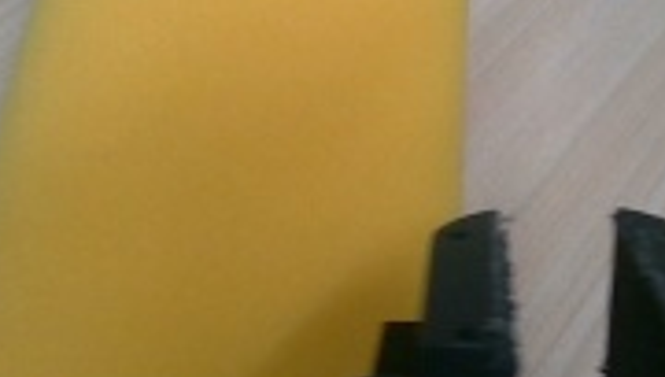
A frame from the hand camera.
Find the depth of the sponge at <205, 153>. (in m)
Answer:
0.130
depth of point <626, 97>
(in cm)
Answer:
16.8
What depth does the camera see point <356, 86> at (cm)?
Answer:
13.5
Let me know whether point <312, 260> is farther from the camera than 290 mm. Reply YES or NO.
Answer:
NO
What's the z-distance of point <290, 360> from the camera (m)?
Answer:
0.105
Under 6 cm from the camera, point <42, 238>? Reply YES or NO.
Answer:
NO
